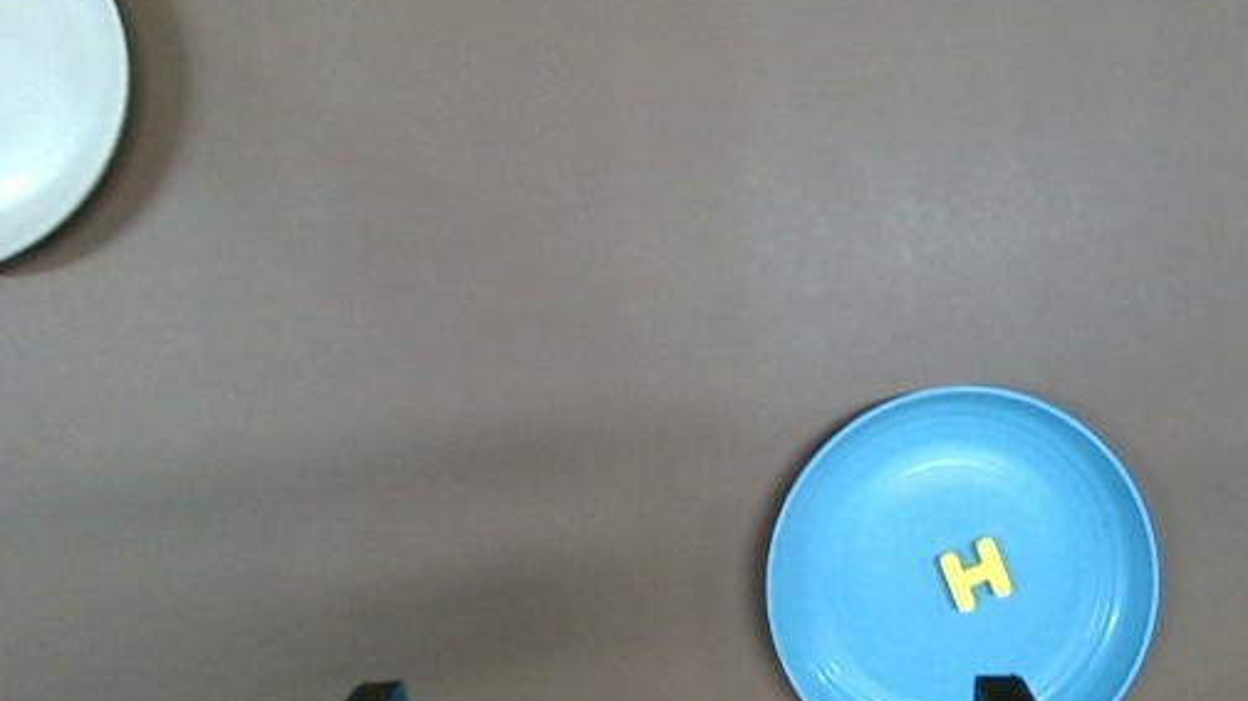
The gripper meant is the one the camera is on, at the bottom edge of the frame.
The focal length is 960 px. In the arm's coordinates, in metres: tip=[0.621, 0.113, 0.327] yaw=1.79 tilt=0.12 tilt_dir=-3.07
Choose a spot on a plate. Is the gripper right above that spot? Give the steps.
Plate: pixel (867, 600)
Going straight down, the gripper lands at: (720, 462)
Error right in the image ≈ 0.075 m
Error up in the image ≈ -0.072 m
Image right, in the arm's axes = (cos(yaw), sin(yaw)) = (cos(1.79), sin(1.79)) = (-0.217, 0.976)
Image up, in the arm's axes = (-sin(yaw), cos(yaw)) = (-0.976, -0.217)
Move = error right * image right + error up * image up = 0.075 * (-0.217, 0.976) + (-0.072) * (-0.976, -0.217) = (0.054, 0.089) m
New position = tip + move = (0.621, 0.113) + (0.054, 0.089) = (0.675, 0.202) m
Distance to move = sqrt(0.054^2 + 0.089^2) = 0.104 m
Lined up (within 0.02 m)? 0.104 >= 0.02, so no
